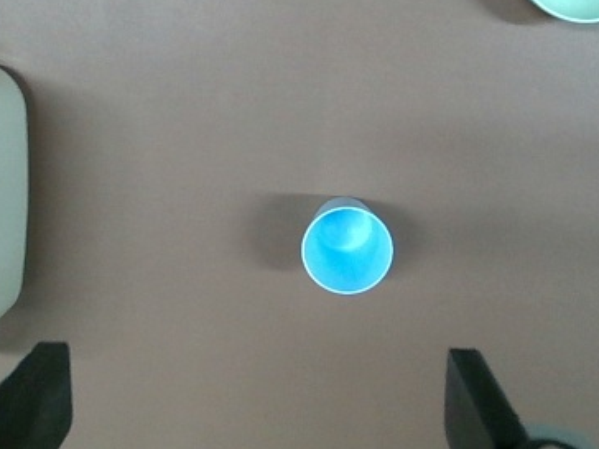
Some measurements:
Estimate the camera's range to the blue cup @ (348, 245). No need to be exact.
~60 centimeters.
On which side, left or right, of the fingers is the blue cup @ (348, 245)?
Right.
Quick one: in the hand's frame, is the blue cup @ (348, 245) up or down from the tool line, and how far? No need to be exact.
Down: 7 centimeters.
